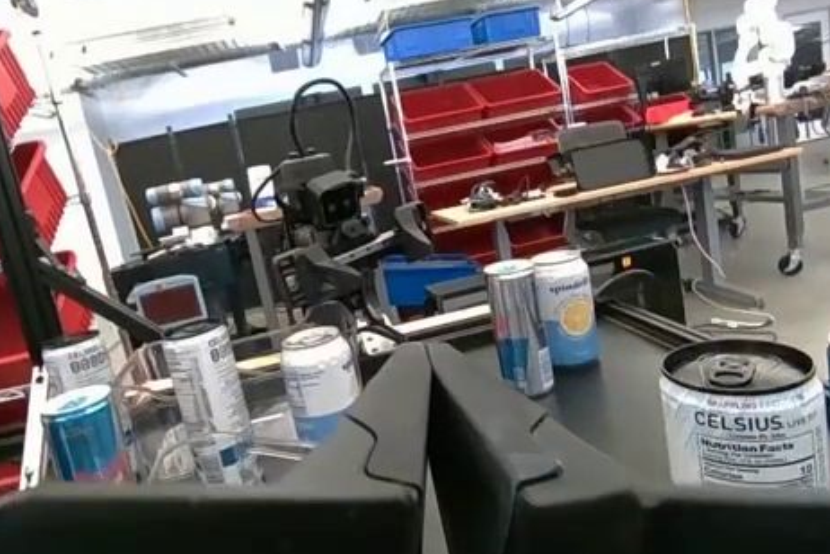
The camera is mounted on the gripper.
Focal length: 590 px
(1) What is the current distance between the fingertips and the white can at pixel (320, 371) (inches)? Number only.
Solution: 16.3
